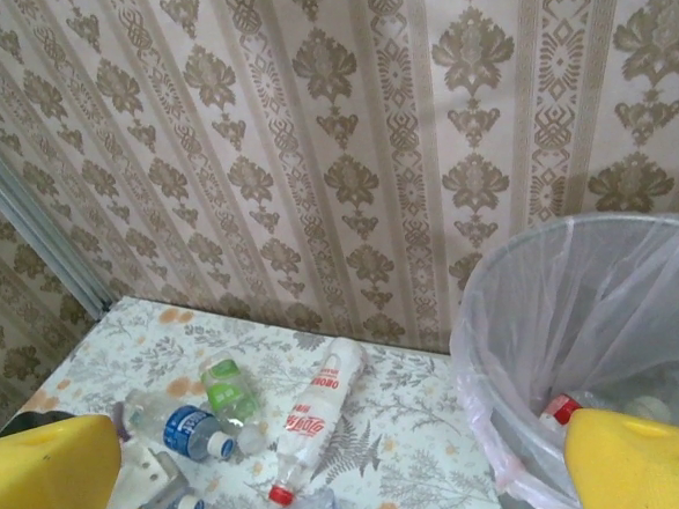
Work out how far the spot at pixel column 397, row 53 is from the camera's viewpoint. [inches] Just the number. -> 16.3
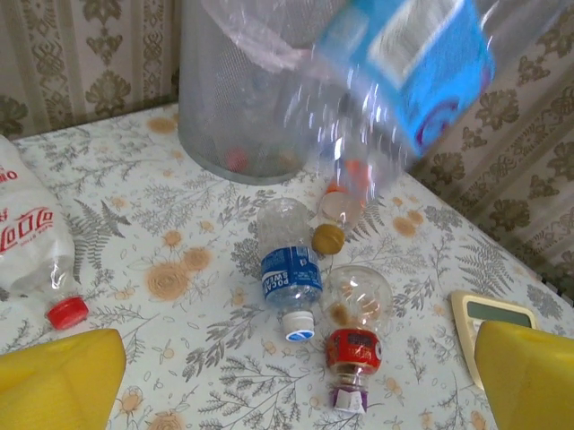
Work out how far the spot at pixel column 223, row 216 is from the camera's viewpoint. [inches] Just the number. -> 18.0
